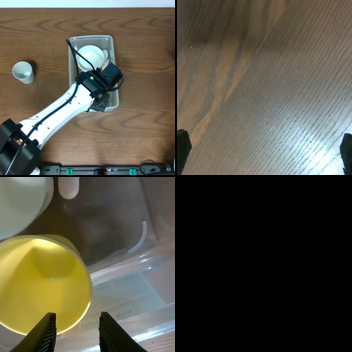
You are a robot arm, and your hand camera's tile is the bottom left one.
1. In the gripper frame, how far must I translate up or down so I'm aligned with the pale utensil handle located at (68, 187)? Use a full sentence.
In the wrist view, the vertical jog that puts the tool tip in line with the pale utensil handle located at (68, 187) is 3 in up.
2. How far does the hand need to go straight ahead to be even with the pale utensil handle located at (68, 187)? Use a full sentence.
In the pointing direction, the distance still to close between the jaws and the pale utensil handle located at (68, 187) is 4 in.
